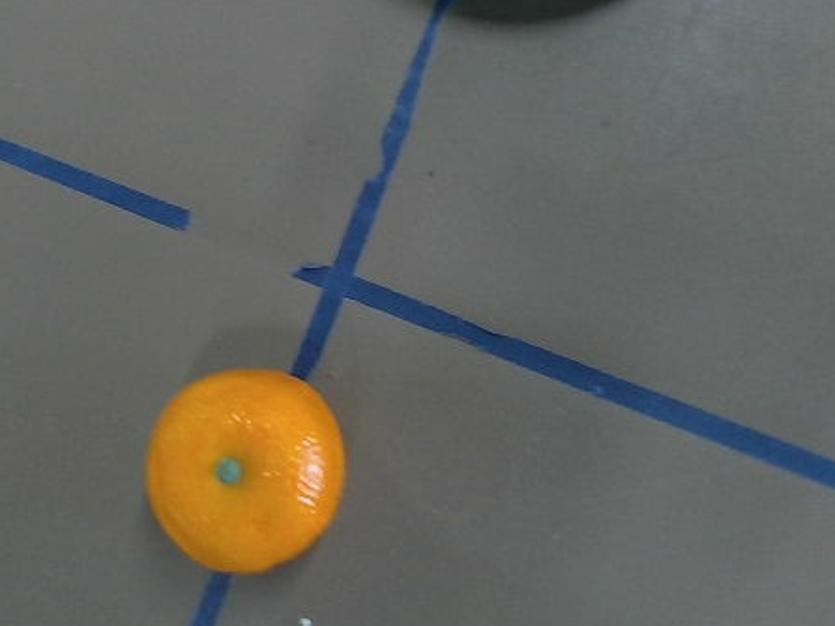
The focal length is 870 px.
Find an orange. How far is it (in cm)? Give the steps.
Pixel: (244, 450)
Edges: (245, 370), (245, 572)
Apparent span = 572 - 370 = 202 px
Real span ≈ 7.3 cm
Depth = focal length * real span / apparent span = 870 * 7.3 / 202 = 31.4 cm
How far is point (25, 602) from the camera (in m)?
0.365
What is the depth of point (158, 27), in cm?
39.9
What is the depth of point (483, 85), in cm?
37.1
